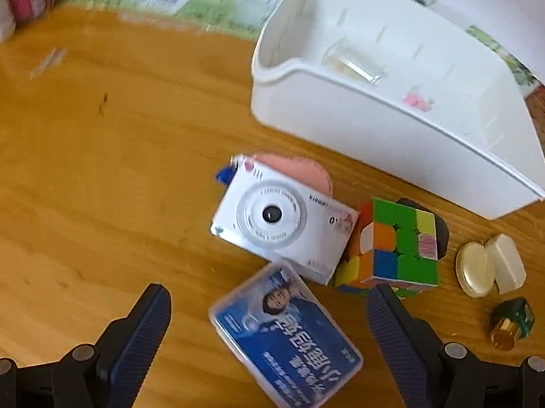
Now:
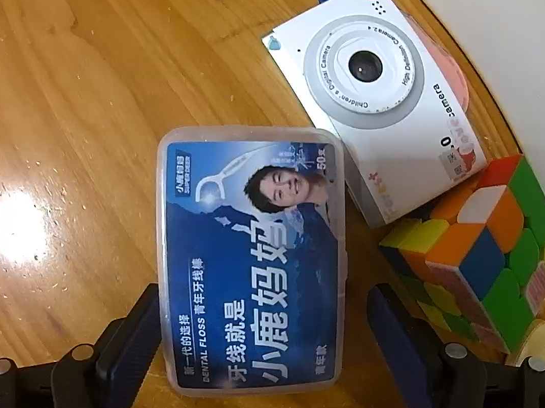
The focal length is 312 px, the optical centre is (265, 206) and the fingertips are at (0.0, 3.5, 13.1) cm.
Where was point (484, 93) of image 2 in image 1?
[338, 157]
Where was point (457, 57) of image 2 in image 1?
[309, 148]
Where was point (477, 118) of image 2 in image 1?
[342, 175]
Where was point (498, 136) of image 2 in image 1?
[360, 174]
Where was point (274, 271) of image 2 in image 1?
[300, 334]
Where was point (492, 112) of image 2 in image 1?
[348, 163]
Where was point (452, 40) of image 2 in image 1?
[300, 138]
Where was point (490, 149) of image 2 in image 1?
[360, 186]
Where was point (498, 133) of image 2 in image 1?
[359, 173]
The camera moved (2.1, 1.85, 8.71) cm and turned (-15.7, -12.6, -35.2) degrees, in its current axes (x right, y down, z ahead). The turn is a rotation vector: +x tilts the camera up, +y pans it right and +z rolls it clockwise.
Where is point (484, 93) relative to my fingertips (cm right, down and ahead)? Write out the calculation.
Match in image 1: (338, 157)
Lens distortion: too large to triangulate
Depth: about 13.8 cm
Right of the camera: about 12.6 cm
Down from the camera: about -6.5 cm
From the fingertips = (right, down, depth) - fingertips = (12.6, -6.5, 13.8) - (0.0, 3.5, 13.1) = (12.6, -10.0, 0.7) cm
Would the fingertips close on that exact spot? no
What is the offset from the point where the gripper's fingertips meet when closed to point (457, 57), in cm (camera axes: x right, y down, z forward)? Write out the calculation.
Match in image 1: (309, 148)
Lens distortion: too large to triangulate
Depth: about 13.7 cm
Right of the camera: about 10.9 cm
Down from the camera: about -8.5 cm
From the fingertips = (right, down, depth) - fingertips = (10.9, -8.5, 13.7) - (0.0, 3.5, 13.1) = (10.9, -12.0, 0.6) cm
Would the fingertips close on that exact spot? no
